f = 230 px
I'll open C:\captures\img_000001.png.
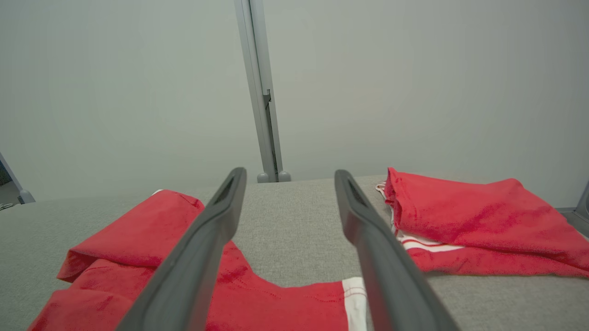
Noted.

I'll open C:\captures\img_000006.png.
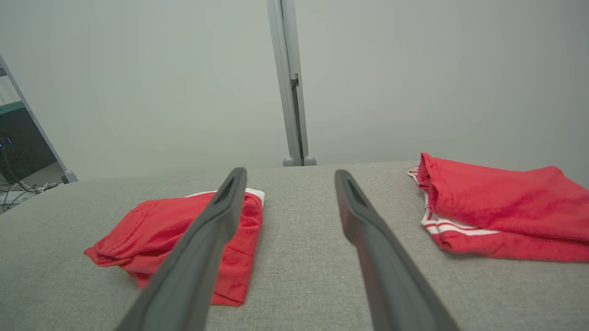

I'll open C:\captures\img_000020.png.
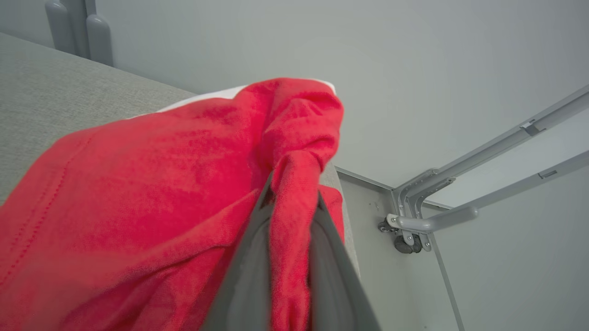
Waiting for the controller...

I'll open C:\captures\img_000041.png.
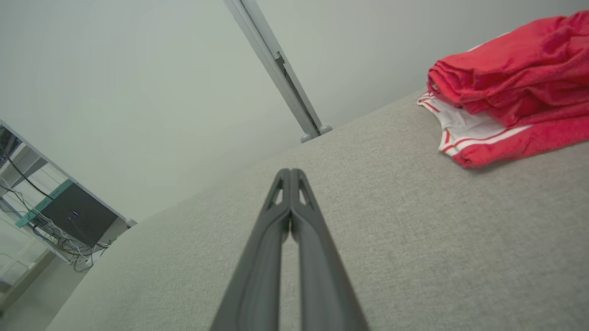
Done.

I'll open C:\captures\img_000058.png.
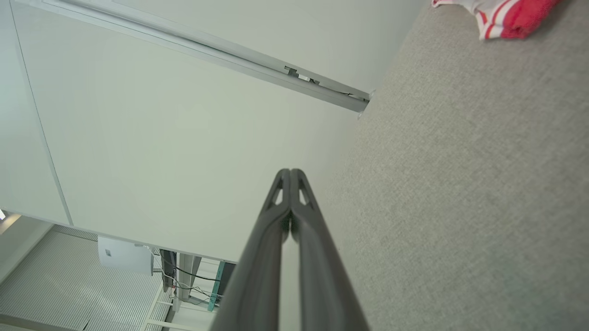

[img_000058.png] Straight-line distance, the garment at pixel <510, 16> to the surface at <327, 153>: 65.5 cm.
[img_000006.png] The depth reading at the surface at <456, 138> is 65.3 cm.
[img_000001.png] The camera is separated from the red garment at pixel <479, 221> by 24.3 cm.
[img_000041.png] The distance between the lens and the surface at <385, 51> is 59.4 cm.
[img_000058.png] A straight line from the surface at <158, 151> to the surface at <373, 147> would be 76.4 cm long.
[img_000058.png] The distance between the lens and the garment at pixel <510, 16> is 14.2 cm.
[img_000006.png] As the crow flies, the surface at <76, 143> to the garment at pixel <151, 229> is 96.0 cm.
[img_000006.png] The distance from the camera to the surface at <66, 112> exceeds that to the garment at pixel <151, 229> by 56.8 cm.
